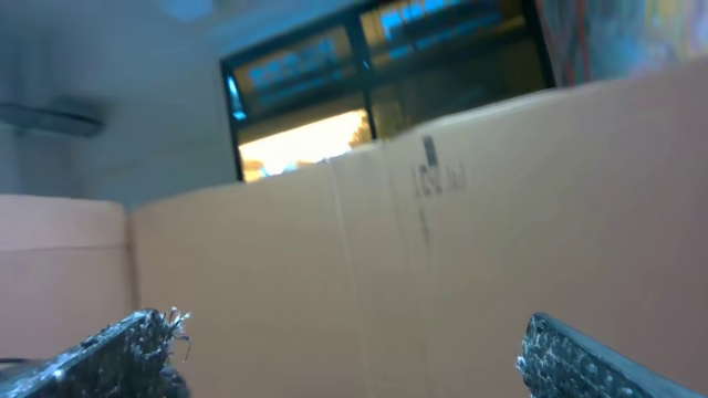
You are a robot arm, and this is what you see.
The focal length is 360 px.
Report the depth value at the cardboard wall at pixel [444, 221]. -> 766 mm.
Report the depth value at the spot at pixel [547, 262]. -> 686 mm.
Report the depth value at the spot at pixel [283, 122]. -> 3144 mm.
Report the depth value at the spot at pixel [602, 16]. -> 1344 mm.
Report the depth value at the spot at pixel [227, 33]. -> 3082 mm.
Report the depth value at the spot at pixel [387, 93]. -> 2823 mm.
